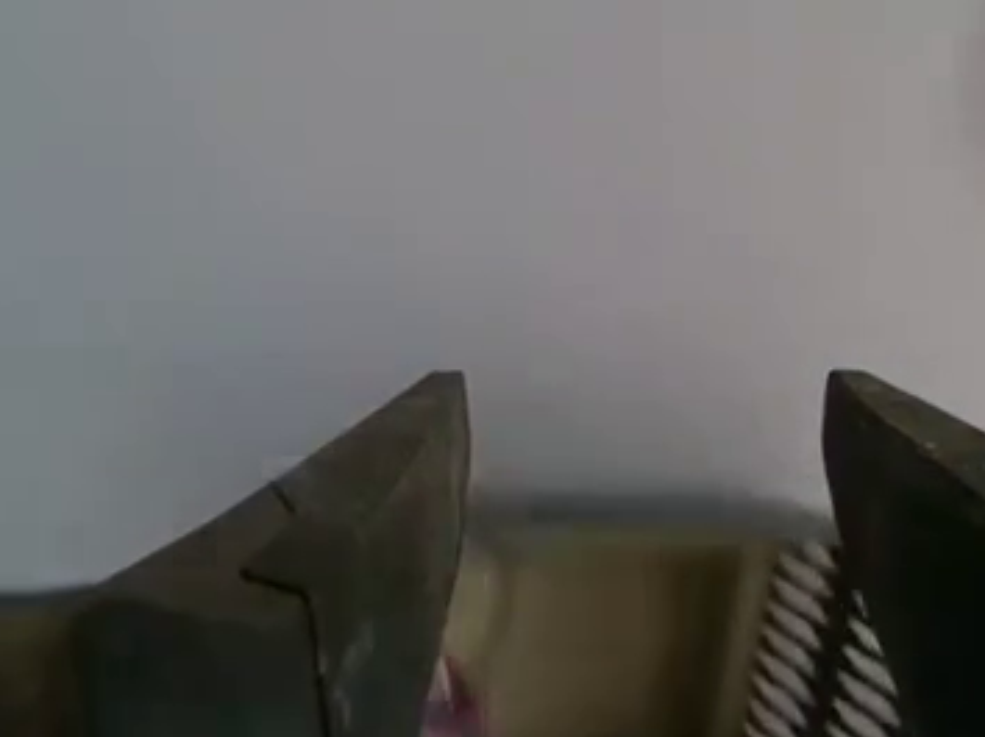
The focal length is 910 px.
Determine the lateral and vertical displacement of the end effector required to align it with the black bin at [811, 643] in the gripper frame. (Unit: mm) -> Right by 49 mm and down by 113 mm.
how far till the fingertips are even with the black bin at [811, 643]
(Unit: mm) -> 83 mm.
